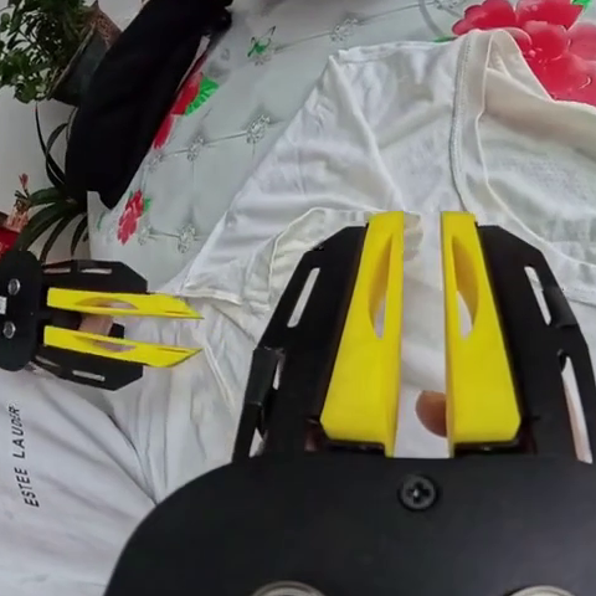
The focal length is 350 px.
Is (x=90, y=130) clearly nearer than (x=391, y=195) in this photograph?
No

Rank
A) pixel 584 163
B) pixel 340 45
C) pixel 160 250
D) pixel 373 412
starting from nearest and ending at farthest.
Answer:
1. pixel 373 412
2. pixel 584 163
3. pixel 340 45
4. pixel 160 250

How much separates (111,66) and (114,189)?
0.654 feet

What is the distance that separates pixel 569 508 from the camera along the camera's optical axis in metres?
0.039

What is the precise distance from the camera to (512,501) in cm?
4.3

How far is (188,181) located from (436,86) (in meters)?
0.324

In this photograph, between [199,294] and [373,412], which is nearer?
[373,412]

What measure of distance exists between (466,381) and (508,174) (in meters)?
0.174

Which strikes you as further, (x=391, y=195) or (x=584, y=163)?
(x=391, y=195)

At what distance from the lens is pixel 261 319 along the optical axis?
280 millimetres

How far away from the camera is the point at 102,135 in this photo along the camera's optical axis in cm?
49.7

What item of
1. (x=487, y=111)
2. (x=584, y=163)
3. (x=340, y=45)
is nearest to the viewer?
(x=584, y=163)

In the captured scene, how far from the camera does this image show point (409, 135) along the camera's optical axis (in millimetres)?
220

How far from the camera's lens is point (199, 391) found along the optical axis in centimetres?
33.9

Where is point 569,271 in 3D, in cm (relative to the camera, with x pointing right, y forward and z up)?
(14.4, 15.0, 0.9)

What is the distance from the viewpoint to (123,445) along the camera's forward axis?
1.321 ft

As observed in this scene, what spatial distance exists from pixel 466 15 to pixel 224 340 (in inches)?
14.07

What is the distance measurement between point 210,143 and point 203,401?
0.292 m

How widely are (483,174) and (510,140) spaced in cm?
3.1

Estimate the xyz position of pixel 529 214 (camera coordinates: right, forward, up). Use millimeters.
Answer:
(133, 169, 45)

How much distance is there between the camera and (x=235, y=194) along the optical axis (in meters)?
0.353

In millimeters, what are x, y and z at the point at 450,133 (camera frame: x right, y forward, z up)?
(98, 199, 108)

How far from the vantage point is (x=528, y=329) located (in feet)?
0.222
